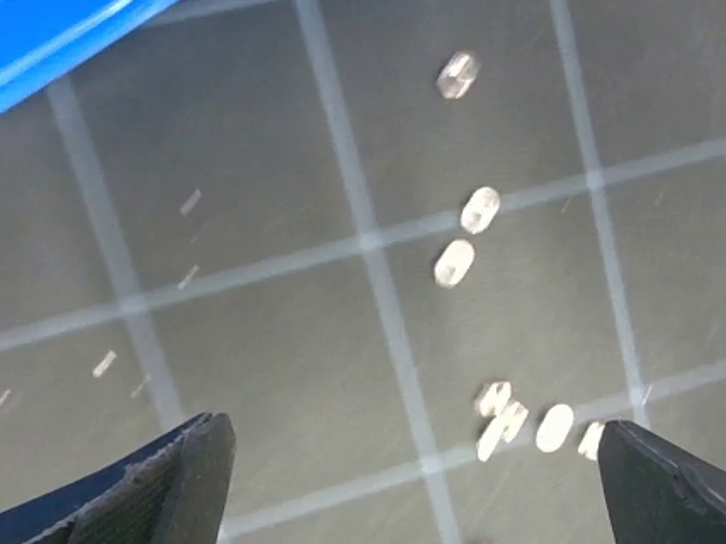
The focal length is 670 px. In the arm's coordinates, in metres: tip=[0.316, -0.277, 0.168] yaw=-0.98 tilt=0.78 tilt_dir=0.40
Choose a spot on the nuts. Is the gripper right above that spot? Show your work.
Nuts: at (512, 422)
Where the gripper would land: (352, 355)
Offset right in the picture ≈ 0.076 m
Offset up in the picture ≈ -0.034 m
Picture right, in the arm's axes = (cos(yaw), sin(yaw)) = (cos(-0.98), sin(-0.98)) = (0.557, -0.830)
Picture up, in the arm's axes = (-sin(yaw), cos(yaw)) = (0.830, 0.557)
Move = offset right × picture right + offset up × picture up = 0.076 × (0.557, -0.830) + (-0.034) × (0.830, 0.557) = (0.014, -0.082) m
Goal = tip + move = (0.316, -0.277) + (0.014, -0.082) = (0.330, -0.359) m
Length of the move = √(0.014² + (-0.082)²) = 0.083 m
Lined up (within 0.02 m)? 0.083 ≥ 0.02, so no
